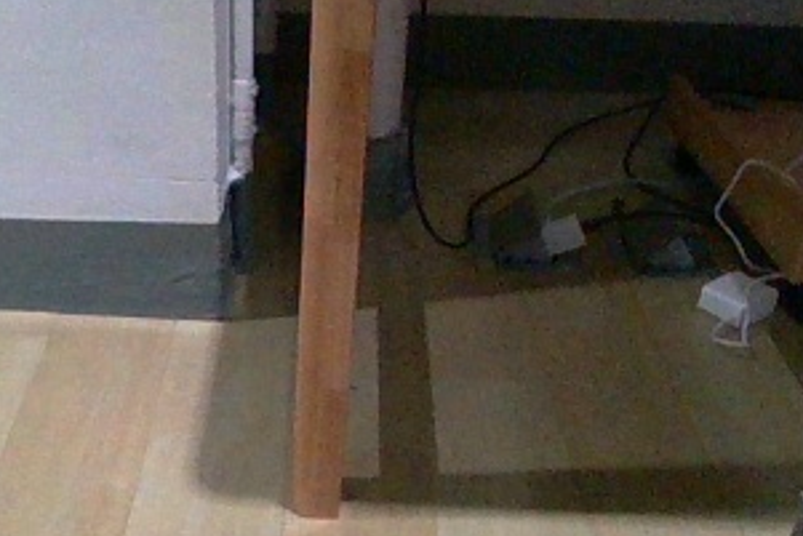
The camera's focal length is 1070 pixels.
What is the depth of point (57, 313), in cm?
109.9
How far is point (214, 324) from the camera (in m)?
1.085
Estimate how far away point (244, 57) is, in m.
0.969
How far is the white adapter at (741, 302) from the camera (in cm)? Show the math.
Real size ≈ 6.6 cm
Opposite edges: (706, 288), (767, 314)
Apparent size = √((767 − 706)² + (314 − 288)²) = 66 px
Distance from the camera = focal length × real size ÷ apparent size = 1070 × 6.6 ÷ 66 = 107.0 cm
